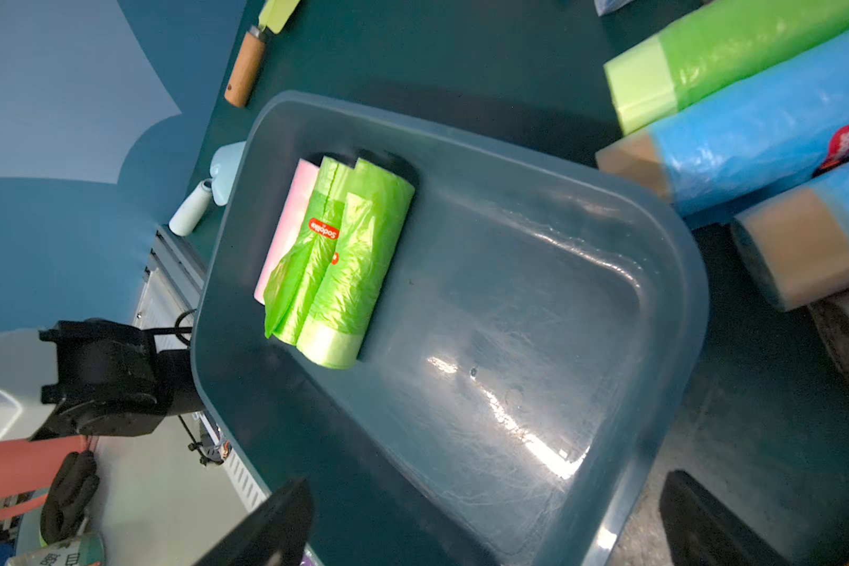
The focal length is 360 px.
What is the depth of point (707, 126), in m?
0.16
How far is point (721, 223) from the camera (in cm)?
18.4
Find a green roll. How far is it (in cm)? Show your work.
Pixel: (378, 199)
Edges: (320, 365), (386, 171)
Size in the image = √((386 − 320)² + (365 − 171)²) = 205 px
Real size ≈ 14.6 cm
Distance from the camera = focal length × real size / size in the image = 360 × 14.6 / 205 = 25.6 cm
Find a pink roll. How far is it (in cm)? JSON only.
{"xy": [293, 212], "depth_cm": 31.2}
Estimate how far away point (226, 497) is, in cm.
39.8
